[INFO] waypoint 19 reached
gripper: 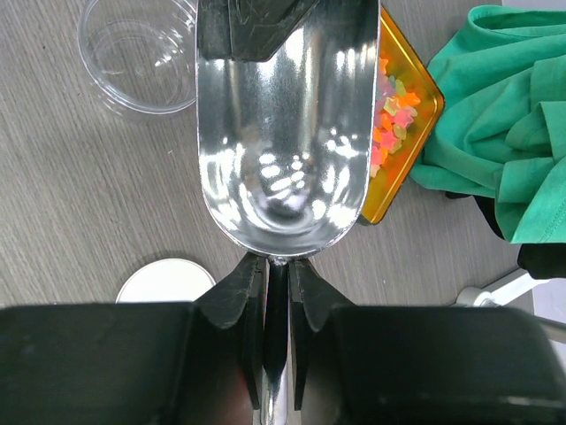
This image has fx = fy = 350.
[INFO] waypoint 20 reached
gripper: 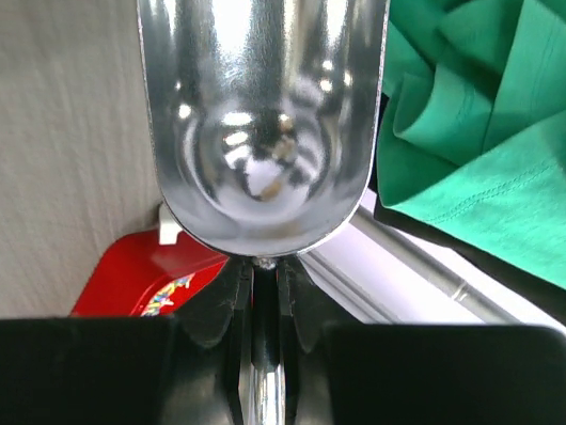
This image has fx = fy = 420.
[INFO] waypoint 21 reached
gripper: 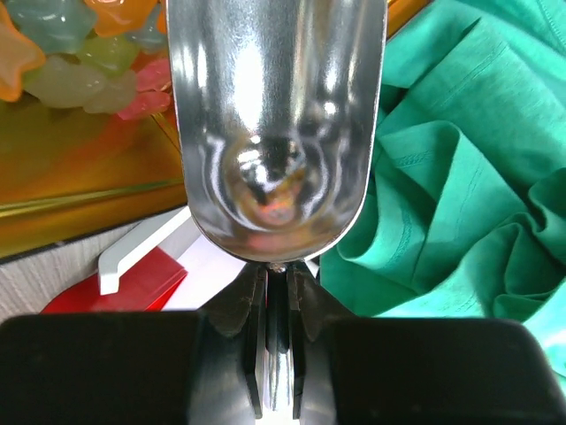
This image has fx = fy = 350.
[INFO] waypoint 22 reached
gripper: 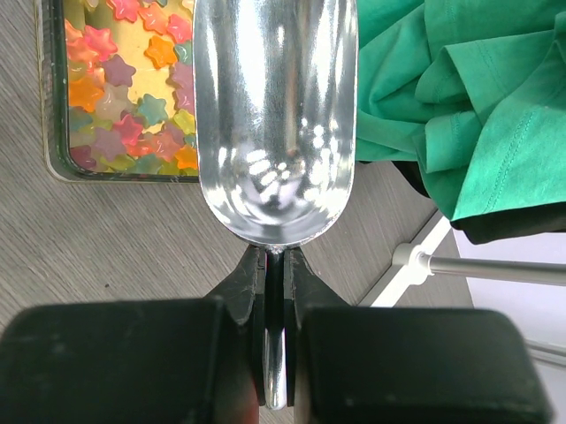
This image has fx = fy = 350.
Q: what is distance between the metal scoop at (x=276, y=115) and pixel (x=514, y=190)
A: Best guess: 14.9 cm.
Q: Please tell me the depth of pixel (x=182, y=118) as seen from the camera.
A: Maybe 25.8 cm.
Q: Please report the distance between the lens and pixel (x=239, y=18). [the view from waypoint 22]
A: 11.5 cm from the camera.
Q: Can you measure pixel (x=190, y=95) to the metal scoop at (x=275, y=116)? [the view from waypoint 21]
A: Looks like 2.1 cm.
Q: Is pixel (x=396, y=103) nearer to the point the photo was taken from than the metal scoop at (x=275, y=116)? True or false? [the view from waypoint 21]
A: False
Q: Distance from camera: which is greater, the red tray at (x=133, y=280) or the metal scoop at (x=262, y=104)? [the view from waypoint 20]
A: The more distant is the red tray.
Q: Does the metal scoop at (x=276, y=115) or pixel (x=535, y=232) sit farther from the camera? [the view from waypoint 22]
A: I'd go with pixel (x=535, y=232).
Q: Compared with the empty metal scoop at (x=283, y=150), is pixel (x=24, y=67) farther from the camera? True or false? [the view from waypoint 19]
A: True
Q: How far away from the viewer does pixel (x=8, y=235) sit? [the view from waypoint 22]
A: It's about 19.5 cm away.
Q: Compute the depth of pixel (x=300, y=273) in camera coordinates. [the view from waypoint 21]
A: It's about 10.3 cm away.
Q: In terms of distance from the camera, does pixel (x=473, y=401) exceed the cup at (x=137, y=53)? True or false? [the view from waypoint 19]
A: False
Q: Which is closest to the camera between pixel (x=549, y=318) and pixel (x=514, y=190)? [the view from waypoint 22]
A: Pixel (x=514, y=190), by the look of it.
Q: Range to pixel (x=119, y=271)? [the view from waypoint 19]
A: It's 27.4 cm away.
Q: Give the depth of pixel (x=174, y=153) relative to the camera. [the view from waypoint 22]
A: Roughly 25.0 cm from the viewpoint.
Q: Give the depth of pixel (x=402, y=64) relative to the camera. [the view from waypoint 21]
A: Depth: 21.1 cm.
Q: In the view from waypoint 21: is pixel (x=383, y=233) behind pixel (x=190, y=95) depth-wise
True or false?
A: True
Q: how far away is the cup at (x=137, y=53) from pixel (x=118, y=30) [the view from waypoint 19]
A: My estimate is 2.0 cm.
